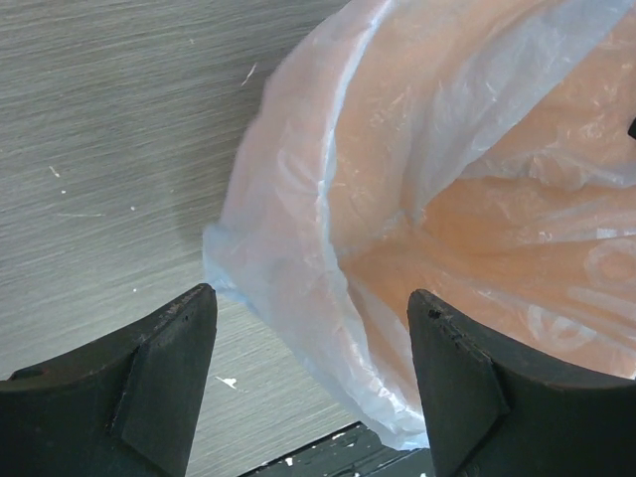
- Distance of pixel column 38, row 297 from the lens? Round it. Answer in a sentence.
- The z-distance from the camera to pixel column 38, row 297 is 0.36 m.
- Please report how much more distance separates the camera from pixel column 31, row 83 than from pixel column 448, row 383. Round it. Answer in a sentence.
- Measured from the camera, pixel column 31, row 83 sits behind pixel column 448, row 383 by 0.24 m.
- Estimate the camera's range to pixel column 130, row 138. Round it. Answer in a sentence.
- Pixel column 130, row 138 lies at roughly 0.37 m from the camera.
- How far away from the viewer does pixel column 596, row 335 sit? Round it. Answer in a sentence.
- Pixel column 596, row 335 lies at roughly 0.25 m from the camera.
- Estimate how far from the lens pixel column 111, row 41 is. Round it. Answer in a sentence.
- In camera coordinates, pixel column 111, row 41 has a depth of 0.36 m.
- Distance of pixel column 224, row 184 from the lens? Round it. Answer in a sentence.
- Measured from the camera, pixel column 224, row 184 is 0.40 m away.
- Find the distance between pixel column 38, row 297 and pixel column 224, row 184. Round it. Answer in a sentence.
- From pixel column 38, row 297 to pixel column 224, row 184 it is 0.19 m.
